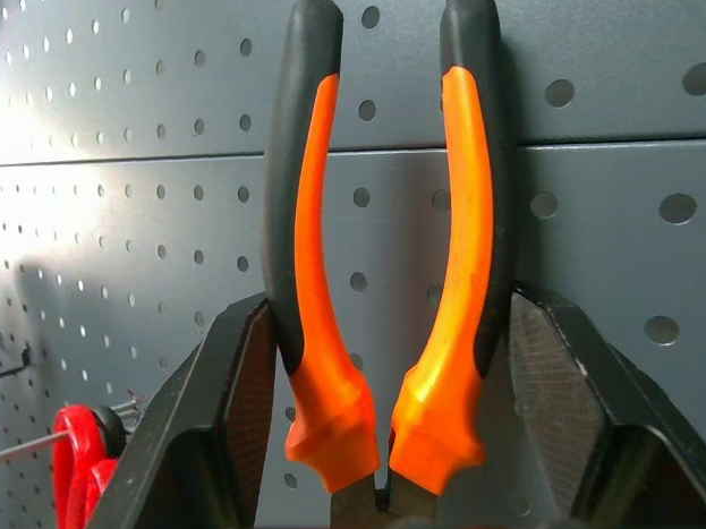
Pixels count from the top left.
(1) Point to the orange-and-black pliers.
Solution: x=314, y=218
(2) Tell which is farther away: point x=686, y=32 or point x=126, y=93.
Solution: Point x=126, y=93, I'd say.
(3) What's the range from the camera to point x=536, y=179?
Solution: About 10.0 cm from the camera.
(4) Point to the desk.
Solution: I can't see the desk here.
